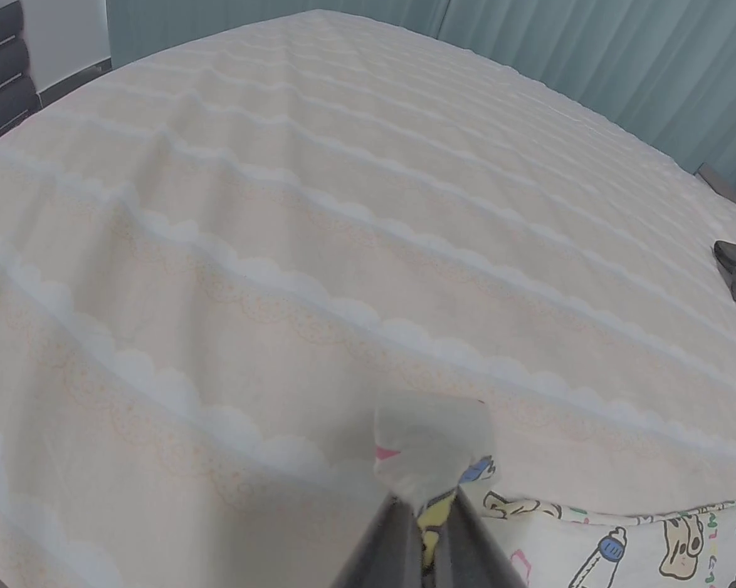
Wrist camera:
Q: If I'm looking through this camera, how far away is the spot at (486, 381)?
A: 6.1 inches.
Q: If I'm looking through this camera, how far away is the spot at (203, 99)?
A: 11.6 inches.
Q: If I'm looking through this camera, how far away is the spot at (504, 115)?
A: 17.4 inches.
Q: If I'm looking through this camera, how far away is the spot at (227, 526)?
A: 3.9 inches.
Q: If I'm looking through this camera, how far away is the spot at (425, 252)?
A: 8.1 inches.
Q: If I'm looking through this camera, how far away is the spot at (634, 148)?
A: 24.1 inches.
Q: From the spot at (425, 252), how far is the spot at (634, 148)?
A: 32.4 inches.
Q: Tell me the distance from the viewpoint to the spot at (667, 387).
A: 6.7 inches.
